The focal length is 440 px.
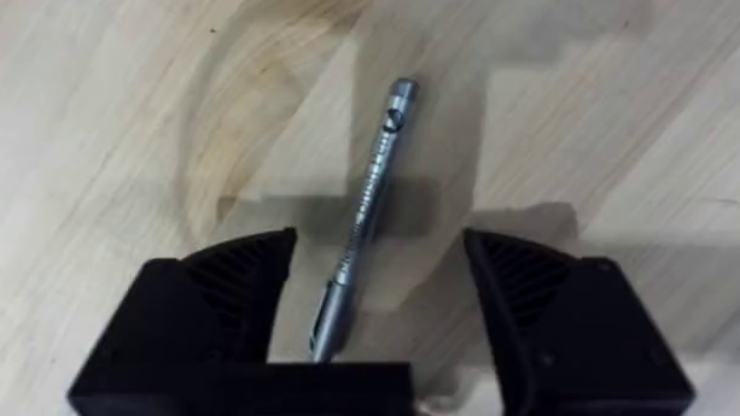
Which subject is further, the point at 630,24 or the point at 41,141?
the point at 41,141

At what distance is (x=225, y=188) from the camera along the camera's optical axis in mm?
213

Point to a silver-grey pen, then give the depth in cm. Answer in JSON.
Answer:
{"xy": [363, 209], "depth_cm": 20.4}

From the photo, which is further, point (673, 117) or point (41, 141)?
point (41, 141)

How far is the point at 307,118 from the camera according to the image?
0.202 metres

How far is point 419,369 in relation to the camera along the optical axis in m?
0.226

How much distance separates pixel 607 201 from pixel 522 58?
76 mm

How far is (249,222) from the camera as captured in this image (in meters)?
0.215

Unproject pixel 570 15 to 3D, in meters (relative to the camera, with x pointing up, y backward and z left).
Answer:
(0.081, -0.182, -0.084)

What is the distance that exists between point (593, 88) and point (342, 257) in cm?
13.6

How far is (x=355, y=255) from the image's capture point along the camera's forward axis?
21.0cm

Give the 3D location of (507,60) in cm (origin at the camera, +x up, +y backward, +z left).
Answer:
(6.4, -18.9, -5.9)

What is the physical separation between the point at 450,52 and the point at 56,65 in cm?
18.2

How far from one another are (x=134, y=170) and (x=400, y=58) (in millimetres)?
137

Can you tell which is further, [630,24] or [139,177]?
[139,177]

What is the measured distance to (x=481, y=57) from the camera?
18.9 centimetres

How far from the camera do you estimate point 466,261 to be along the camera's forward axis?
21.0cm

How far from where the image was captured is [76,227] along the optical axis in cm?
22.3
